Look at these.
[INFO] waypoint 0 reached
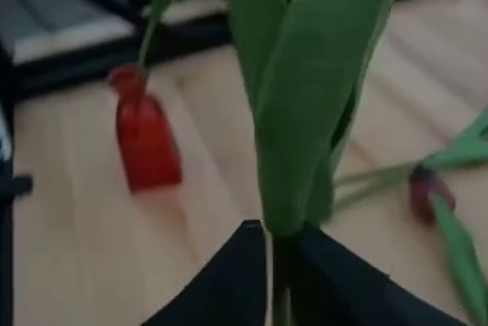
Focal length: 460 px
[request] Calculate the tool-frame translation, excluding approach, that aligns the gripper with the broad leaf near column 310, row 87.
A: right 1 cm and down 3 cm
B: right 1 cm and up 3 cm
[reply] B
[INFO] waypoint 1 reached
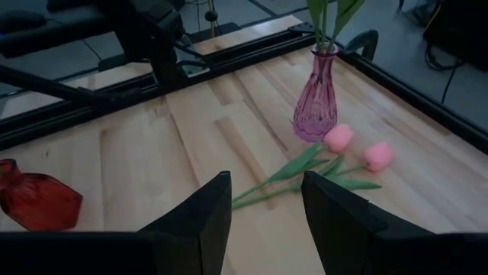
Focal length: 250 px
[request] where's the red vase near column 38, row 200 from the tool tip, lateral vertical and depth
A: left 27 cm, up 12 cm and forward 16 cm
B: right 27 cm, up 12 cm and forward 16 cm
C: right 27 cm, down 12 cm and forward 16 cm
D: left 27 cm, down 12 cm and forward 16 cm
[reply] D
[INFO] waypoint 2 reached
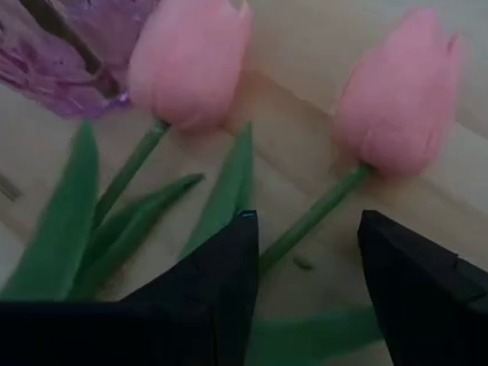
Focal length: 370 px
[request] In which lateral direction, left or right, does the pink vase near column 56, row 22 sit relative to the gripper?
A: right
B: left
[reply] B
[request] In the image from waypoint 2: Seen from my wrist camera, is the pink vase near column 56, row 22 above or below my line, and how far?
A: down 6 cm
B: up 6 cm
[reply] B
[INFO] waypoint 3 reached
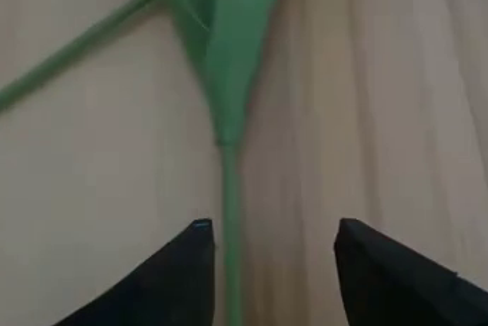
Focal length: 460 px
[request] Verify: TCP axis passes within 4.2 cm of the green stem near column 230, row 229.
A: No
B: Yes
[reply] B
